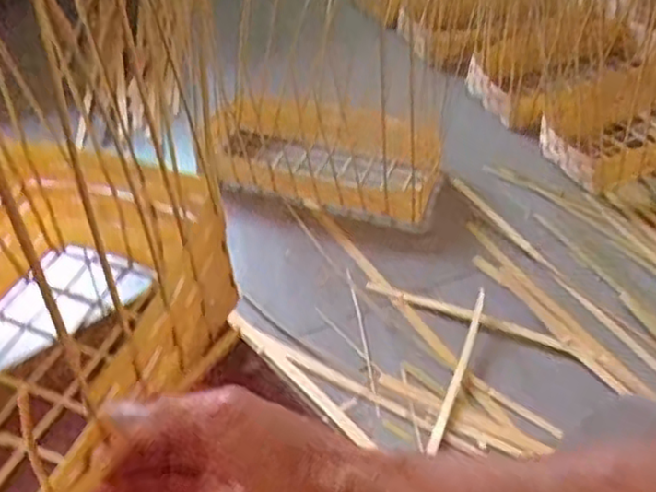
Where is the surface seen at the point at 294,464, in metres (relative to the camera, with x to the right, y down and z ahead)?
(-0.015, 0.095, 0.296)

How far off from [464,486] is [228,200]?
0.937 metres

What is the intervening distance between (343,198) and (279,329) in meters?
0.288

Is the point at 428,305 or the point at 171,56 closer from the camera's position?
the point at 428,305

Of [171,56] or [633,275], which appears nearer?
[633,275]

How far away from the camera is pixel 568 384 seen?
94.9 centimetres

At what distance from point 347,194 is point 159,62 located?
54.2cm

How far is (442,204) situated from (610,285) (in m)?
0.292

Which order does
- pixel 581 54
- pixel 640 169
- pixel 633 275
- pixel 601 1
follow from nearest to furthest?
pixel 633 275
pixel 640 169
pixel 581 54
pixel 601 1

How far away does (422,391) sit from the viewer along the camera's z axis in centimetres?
92.1

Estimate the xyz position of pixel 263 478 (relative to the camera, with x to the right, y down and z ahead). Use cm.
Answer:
(-2.8, 10.1, 29.7)

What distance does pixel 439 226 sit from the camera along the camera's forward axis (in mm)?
1152

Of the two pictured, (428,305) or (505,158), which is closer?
(428,305)

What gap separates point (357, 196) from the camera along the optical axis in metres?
1.168

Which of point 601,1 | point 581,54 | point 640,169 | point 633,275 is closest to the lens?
point 633,275

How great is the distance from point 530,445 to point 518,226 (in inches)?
16.33

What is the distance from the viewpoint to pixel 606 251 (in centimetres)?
111.5

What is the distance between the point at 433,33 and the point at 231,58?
607mm

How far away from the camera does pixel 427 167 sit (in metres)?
1.233

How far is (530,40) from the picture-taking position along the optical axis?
1.370 meters

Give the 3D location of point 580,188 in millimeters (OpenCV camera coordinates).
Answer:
(448, -102, 1212)

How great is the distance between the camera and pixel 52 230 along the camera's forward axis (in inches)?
23.02

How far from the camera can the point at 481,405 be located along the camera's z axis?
89.9 centimetres
